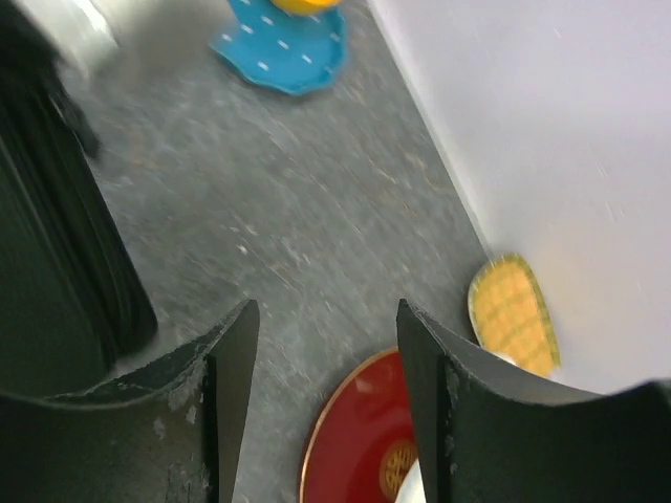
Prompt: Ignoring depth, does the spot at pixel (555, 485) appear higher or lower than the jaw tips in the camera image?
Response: lower

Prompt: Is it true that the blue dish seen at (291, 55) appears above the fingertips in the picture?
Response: yes

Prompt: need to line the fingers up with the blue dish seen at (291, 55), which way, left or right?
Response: left

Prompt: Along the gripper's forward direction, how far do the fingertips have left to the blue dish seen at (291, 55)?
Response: around 42.3 cm

